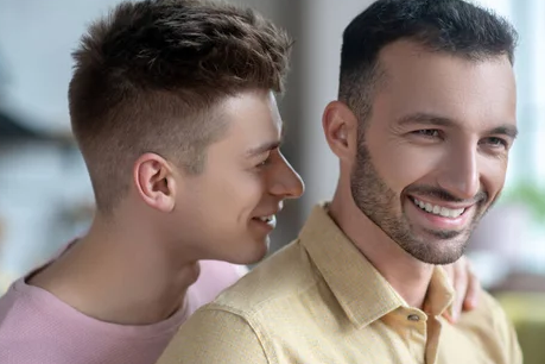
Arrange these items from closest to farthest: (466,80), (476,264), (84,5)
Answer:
(466,80), (476,264), (84,5)

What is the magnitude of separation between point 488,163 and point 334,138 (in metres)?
0.22

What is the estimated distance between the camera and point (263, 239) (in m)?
1.45

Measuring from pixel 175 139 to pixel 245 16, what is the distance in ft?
0.77

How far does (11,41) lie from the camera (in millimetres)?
6368

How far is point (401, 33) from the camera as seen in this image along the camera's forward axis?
1164 millimetres

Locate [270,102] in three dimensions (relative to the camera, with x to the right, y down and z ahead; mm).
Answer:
(-4, -125, 1421)

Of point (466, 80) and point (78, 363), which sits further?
point (78, 363)

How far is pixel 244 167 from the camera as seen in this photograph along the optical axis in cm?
139

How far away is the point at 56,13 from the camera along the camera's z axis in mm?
6439

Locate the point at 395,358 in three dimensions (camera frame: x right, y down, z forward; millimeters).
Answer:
(166, 237, 1193)

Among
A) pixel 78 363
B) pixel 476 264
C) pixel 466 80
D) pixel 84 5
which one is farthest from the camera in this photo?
pixel 84 5

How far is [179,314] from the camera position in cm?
151

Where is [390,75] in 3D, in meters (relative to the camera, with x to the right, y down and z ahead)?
(0.15, -0.14, 1.16)

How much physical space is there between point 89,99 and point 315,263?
50 centimetres

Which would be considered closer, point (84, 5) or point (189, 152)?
point (189, 152)

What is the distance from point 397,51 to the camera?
1.16 m

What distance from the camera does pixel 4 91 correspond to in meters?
6.35

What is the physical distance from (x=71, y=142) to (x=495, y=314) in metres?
5.05

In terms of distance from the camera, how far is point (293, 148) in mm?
6286

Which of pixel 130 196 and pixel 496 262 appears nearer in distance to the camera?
pixel 130 196

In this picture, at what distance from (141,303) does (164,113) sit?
12.3 inches

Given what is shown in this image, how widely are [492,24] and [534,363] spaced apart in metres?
1.63
